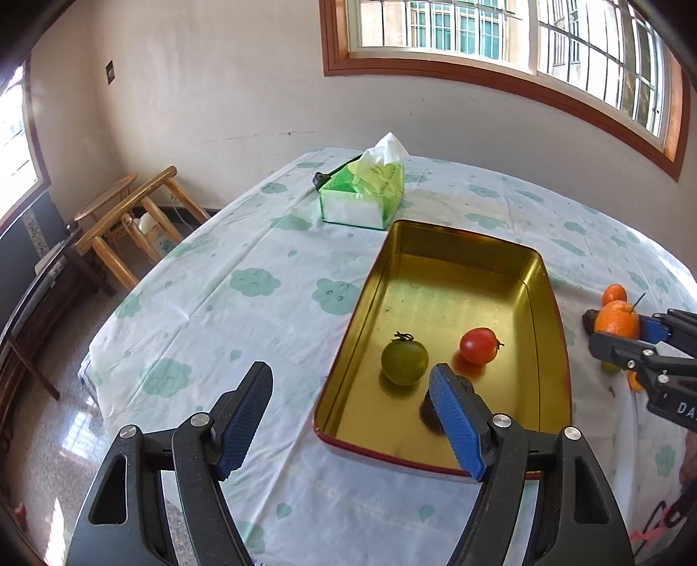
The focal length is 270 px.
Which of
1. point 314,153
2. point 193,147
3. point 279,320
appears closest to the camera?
point 279,320

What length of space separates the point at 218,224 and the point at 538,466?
0.475m

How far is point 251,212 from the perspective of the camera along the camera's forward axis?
16.45 inches

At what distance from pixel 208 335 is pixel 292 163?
0.485m

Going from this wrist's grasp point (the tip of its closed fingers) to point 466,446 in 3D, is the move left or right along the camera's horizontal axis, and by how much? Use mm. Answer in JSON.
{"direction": "right", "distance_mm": 37}

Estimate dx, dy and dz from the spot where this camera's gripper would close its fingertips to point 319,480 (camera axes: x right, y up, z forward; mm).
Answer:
(-22, -98, 28)

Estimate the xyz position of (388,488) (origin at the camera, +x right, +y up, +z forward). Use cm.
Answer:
(2.7, -13.6, 15.2)

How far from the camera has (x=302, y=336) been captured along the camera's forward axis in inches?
9.70

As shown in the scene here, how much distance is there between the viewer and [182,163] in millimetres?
1306

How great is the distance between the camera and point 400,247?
309mm

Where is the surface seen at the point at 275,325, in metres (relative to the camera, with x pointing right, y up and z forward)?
(-0.073, -0.030, 0.257)

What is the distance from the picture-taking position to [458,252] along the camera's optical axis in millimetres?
290

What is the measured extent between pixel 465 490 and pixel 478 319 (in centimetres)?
16.4

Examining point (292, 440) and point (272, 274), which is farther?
point (272, 274)

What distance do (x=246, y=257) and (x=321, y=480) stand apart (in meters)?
0.277

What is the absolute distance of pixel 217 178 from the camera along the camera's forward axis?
51.39 inches

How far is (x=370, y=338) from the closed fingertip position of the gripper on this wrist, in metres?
0.110

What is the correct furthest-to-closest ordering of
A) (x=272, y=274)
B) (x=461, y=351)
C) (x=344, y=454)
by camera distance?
1. (x=272, y=274)
2. (x=461, y=351)
3. (x=344, y=454)

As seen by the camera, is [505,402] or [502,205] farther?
[502,205]

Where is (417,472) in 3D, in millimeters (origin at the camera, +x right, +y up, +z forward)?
(49, -128, 158)

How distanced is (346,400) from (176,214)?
6.676 feet

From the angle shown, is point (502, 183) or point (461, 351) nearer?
point (461, 351)

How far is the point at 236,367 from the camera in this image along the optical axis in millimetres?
224

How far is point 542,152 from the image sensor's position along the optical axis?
0.662 metres

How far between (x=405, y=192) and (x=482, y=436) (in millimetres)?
443

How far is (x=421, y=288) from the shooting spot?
27.9 cm

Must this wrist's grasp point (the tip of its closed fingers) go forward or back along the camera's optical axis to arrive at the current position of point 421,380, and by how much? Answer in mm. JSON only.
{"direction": "forward", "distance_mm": 78}
